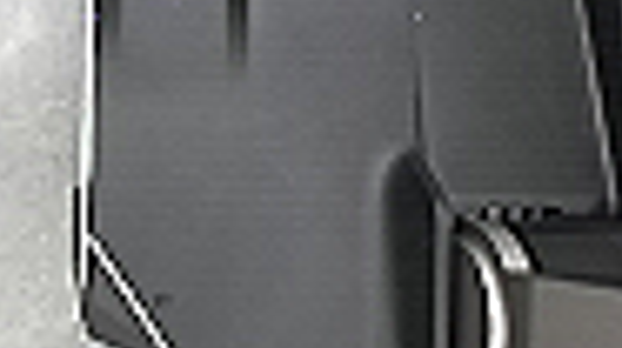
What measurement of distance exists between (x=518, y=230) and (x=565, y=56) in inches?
9.08

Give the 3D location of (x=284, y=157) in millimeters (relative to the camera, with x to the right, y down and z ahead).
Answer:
(-18, -11, 423)

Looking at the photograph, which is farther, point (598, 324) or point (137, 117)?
point (137, 117)

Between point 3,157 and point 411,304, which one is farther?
point 3,157

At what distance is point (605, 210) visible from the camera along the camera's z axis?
49.8 centimetres

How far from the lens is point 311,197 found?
0.420 metres

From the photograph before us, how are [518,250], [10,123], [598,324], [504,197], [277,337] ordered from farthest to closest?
[10,123] → [504,197] → [277,337] → [518,250] → [598,324]

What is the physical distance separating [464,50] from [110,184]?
0.299 m

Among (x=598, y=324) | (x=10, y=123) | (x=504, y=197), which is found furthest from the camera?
(x=10, y=123)

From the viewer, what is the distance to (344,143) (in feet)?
1.410

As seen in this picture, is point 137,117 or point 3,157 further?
point 3,157

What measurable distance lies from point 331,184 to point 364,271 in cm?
6.5

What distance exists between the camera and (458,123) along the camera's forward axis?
48.6 centimetres

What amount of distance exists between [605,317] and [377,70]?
0.235m

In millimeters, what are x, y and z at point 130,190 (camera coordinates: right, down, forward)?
(-116, 11, 405)

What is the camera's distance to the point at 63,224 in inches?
27.06

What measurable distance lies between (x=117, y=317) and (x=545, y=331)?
0.911 feet

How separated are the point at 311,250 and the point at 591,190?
257 millimetres

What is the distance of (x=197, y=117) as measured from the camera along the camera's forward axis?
419 mm

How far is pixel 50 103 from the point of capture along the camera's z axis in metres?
0.683

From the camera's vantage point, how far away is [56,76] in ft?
2.244

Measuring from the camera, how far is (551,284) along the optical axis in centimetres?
32.6

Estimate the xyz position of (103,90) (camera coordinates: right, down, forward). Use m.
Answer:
(-0.133, -0.054, 0.408)
